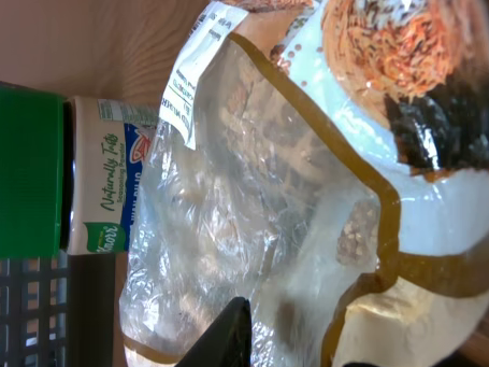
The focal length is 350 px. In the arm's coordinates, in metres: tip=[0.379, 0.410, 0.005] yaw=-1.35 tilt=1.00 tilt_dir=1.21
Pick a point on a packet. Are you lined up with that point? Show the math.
Packet: at (327, 206)
Going straight down, the gripper lands at: (305, 312)
Offset right in the picture: about 0.006 m
Offset up in the picture: about 0.030 m
Picture right, in the arm's axes = (cos(yaw), sin(yaw)) = (cos(-1.35), sin(-1.35)) = (0.219, -0.976)
Picture up, in the arm's axes = (-sin(yaw), cos(yaw)) = (0.976, 0.219)
Move = offset right * picture right + offset up * picture up = 0.006 * (0.219, -0.976) + 0.030 * (0.976, 0.219) = (0.031, 0.001) m
Goal = tip + move = (0.379, 0.410) + (0.031, 0.001) = (0.410, 0.411) m
Length of the move = sqrt(0.031^2 + 0.001^2) = 0.031 m
Lined up (within 0.02 m)? 0.031 >= 0.02, so no
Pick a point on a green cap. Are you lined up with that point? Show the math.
Green cap: at (20, 141)
Going straight down, the gripper lands at: (305, 312)
Offset right in the picture: about -0.088 m
Offset up in the picture: about 0.054 m
Picture right, in the arm's axes = (cos(yaw), sin(yaw)) = (cos(-1.35), sin(-1.35)) = (0.219, -0.976)
Picture up, in the arm's axes = (-sin(yaw), cos(yaw)) = (0.976, 0.219)
Move = offset right * picture right + offset up * picture up = -0.088 * (0.219, -0.976) + 0.054 * (0.976, 0.219) = (0.033, 0.098) m
Goal = tip + move = (0.379, 0.410) + (0.033, 0.098) = (0.412, 0.508) m
Length of the move = sqrt(0.033^2 + 0.098^2) = 0.103 m
Lined up (within 0.02 m)? 0.103 >= 0.02, so no
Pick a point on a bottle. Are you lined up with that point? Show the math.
Bottle: at (63, 146)
Going straight down, the gripper lands at: (305, 312)
Offset right in the picture: about -0.090 m
Offset up in the picture: about 0.054 m
Picture right, in the arm's axes = (cos(yaw), sin(yaw)) = (cos(-1.35), sin(-1.35)) = (0.219, -0.976)
Picture up, in the arm's axes = (-sin(yaw), cos(yaw)) = (0.976, 0.219)
Move = offset right * picture right + offset up * picture up = -0.090 * (0.219, -0.976) + 0.054 * (0.976, 0.219) = (0.033, 0.100) m
Goal = tip + move = (0.379, 0.410) + (0.033, 0.100) = (0.412, 0.510) m
Length of the move = sqrt(0.033^2 + 0.100^2) = 0.105 m
Lined up (within 0.02 m)? 0.105 >= 0.02, so no
